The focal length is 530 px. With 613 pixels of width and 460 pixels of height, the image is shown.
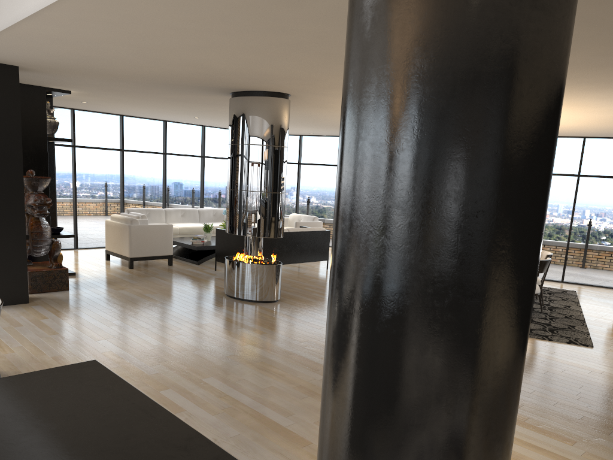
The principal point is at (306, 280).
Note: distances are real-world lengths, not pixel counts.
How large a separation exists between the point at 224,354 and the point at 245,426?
4.87 feet

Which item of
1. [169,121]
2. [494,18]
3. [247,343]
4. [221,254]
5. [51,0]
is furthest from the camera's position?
[169,121]

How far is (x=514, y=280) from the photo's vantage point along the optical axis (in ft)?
6.86

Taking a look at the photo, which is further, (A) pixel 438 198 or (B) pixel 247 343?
(B) pixel 247 343

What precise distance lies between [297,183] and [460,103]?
1178 cm

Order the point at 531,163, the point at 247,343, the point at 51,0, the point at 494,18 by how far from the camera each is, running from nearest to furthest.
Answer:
1. the point at 494,18
2. the point at 531,163
3. the point at 51,0
4. the point at 247,343

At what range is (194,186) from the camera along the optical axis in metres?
12.4

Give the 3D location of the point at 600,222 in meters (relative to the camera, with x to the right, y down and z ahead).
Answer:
(5.46, -1.08, 9.81)

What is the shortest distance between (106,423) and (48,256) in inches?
291

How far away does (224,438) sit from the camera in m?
3.47

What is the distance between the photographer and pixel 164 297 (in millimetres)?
7162

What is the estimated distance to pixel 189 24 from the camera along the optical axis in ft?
12.4

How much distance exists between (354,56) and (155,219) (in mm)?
9979

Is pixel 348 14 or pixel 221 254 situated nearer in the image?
pixel 348 14

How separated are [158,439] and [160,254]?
8.38 m

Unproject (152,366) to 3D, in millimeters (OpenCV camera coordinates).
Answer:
(-1353, 756, 4639)

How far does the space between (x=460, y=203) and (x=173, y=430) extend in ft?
4.26

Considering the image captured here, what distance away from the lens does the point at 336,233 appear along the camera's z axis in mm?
2236

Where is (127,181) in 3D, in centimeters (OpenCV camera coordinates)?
(-380, -211, 1124)

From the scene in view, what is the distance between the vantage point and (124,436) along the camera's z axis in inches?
50.6

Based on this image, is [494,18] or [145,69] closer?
[494,18]

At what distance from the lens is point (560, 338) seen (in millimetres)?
6282

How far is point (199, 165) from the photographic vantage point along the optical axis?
12347 mm
